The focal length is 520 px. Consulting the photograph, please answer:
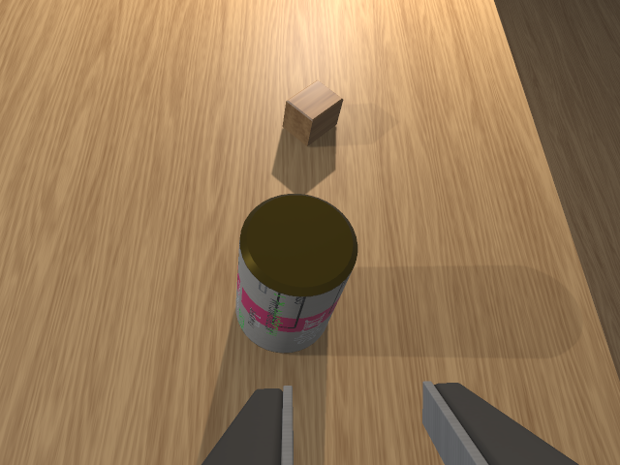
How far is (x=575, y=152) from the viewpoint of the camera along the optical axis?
1.60 m

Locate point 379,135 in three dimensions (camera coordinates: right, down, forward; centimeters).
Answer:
(7.0, -9.9, 52.6)

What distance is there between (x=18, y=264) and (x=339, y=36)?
41.3 centimetres

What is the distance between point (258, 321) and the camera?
0.35m

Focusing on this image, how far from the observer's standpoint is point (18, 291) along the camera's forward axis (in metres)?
0.39

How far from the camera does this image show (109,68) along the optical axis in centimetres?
52.1

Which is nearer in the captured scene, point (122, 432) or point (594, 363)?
point (122, 432)

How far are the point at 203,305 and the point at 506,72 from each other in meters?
0.45

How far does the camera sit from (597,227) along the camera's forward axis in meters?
1.45

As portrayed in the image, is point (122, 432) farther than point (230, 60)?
No

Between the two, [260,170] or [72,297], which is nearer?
[72,297]

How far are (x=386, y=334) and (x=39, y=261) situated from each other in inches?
10.94

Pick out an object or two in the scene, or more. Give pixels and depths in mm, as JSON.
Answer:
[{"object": "block", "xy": [312, 112], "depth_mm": 478}, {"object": "can", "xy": [292, 270], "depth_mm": 306}]

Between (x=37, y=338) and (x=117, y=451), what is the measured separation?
0.10 m

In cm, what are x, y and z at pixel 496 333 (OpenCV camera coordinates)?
(15.4, 8.4, 42.8)

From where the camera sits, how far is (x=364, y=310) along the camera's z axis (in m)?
0.42

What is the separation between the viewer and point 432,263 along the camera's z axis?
45.5 centimetres

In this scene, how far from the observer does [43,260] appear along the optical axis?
1.326 feet
